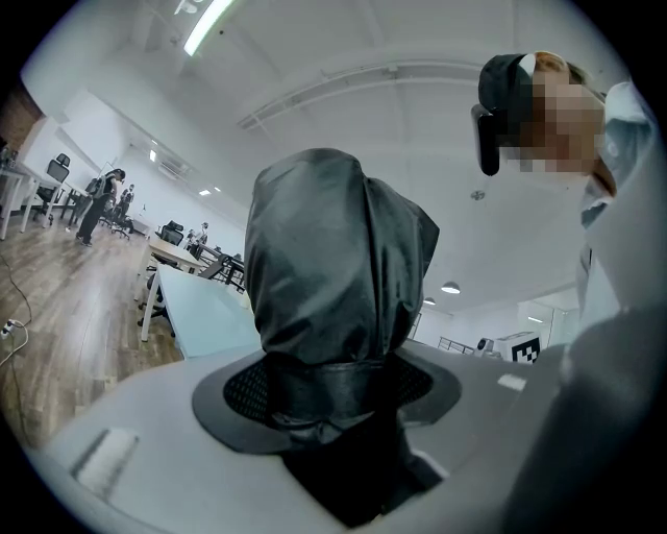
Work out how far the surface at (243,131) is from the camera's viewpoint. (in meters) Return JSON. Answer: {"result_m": 2.426}
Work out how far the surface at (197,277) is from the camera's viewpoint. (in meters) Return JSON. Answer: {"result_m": 1.288}
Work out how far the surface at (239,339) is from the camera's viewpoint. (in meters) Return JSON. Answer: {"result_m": 0.640}
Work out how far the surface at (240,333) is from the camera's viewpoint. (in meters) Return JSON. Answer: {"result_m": 0.707}
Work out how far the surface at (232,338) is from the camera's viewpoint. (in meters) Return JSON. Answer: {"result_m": 0.618}
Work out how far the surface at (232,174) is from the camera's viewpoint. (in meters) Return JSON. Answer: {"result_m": 2.685}
